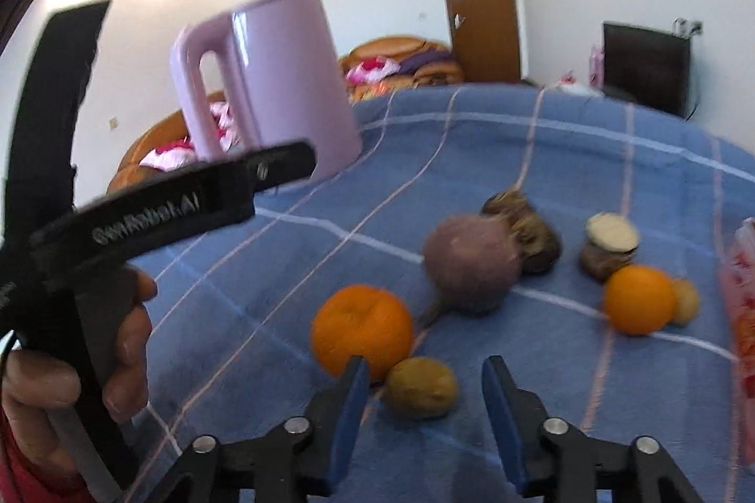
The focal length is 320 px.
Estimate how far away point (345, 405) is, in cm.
8.6
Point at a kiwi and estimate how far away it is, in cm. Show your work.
Pixel: (422, 387)
Opposite edges: (385, 381), (458, 396)
Apparent span = √((458 - 385)² + (396 - 381)²) = 75 px
True span ≈ 3.0 cm
Distance = focal length × true span / apparent span = 320 × 3.0 / 75 = 12.8 cm
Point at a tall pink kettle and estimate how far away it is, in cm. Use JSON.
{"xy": [267, 77], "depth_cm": 23.0}
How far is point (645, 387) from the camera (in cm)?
11.9
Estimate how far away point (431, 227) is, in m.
0.224
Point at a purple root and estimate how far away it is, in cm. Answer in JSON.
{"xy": [472, 268], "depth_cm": 13.9}
